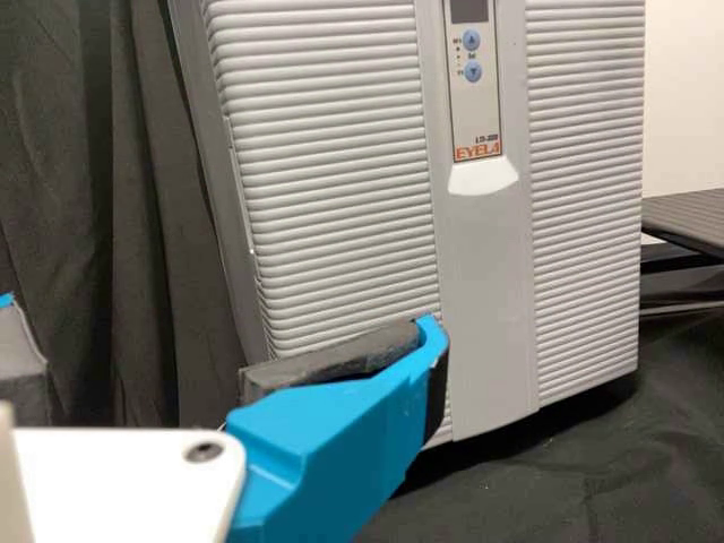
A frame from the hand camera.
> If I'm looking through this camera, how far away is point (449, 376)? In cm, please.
37.5 centimeters
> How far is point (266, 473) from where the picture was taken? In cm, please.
7.4 centimeters
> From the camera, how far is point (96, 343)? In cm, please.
82.3 centimeters
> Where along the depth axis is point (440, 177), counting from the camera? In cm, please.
33.2 centimeters
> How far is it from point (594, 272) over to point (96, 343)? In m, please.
0.746 meters
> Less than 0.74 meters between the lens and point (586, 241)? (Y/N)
Y
